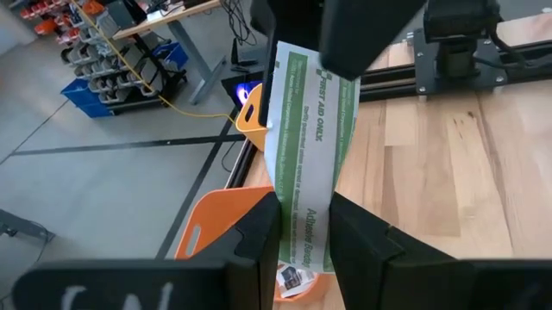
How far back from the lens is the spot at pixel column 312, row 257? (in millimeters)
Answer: I'd say 105 millimeters.
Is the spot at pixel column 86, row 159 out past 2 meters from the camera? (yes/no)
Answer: yes
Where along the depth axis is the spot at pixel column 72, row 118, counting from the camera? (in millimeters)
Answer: I'd estimate 3536 millimeters.
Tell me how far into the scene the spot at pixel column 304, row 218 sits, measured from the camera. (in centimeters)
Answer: I'd estimate 10.2 centimeters.
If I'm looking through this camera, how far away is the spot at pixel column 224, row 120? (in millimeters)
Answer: 2262 millimeters.
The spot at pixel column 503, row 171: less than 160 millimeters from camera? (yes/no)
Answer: no
